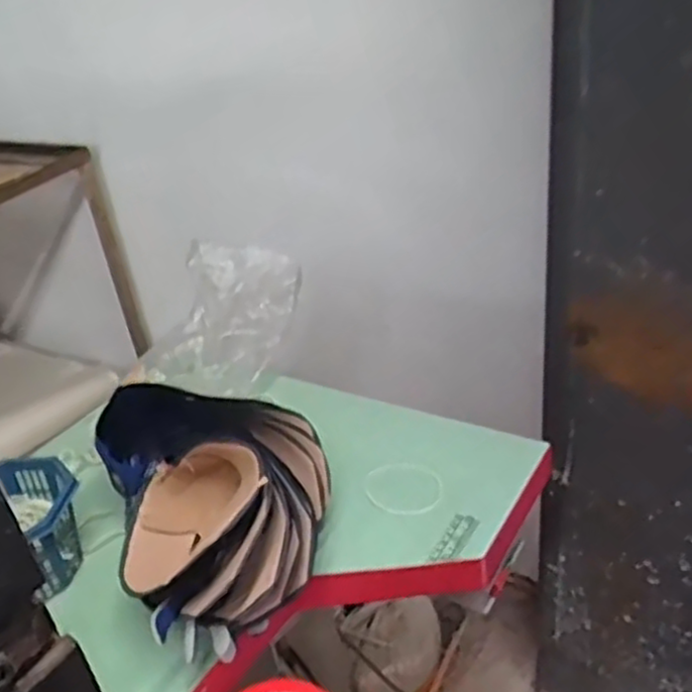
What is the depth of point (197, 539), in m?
0.54
